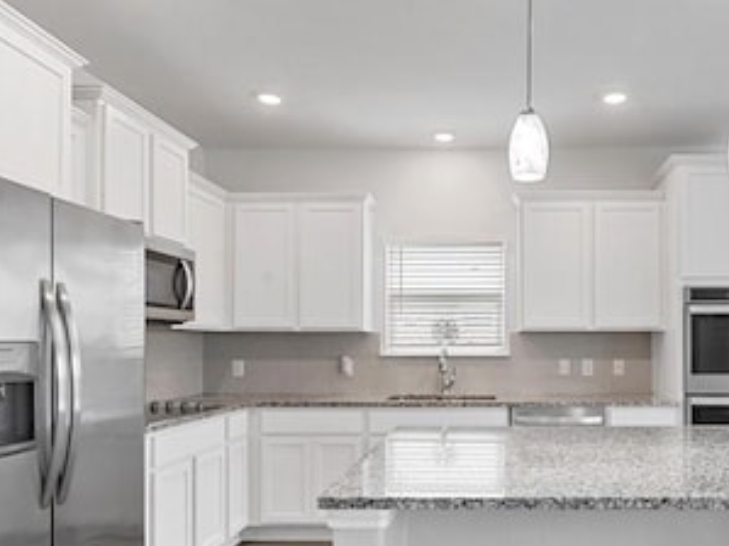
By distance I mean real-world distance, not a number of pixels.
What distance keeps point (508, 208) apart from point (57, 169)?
315 centimetres

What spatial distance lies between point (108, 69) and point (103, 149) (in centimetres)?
89

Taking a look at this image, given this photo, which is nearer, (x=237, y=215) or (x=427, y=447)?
(x=427, y=447)

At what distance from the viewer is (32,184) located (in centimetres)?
284

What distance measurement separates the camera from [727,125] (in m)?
4.55

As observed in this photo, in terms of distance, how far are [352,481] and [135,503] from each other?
1499mm

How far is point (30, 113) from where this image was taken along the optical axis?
2848 millimetres

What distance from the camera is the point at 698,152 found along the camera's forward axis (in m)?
5.06

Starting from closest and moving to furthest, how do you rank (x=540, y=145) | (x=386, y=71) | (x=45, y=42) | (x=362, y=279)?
(x=540, y=145)
(x=45, y=42)
(x=386, y=71)
(x=362, y=279)

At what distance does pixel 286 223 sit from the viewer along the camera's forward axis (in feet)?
17.0

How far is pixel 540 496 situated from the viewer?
1.47 m

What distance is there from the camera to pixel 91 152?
11.6 feet

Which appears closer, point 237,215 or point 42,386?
point 42,386

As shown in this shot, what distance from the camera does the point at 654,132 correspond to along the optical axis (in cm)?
478

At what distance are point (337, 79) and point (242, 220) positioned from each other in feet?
4.69

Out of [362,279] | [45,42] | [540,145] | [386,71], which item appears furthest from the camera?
[362,279]

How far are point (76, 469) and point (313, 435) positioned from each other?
2.26 m

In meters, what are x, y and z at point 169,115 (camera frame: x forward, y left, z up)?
(5.01, 1.17, 0.96)

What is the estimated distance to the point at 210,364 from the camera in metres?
5.55

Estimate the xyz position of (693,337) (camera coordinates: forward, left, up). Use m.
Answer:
(4.17, -2.00, -0.39)

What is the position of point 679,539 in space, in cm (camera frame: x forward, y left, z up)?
(187, -87, -74)

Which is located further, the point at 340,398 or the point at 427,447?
the point at 340,398

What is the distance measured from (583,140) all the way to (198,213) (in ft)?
8.46
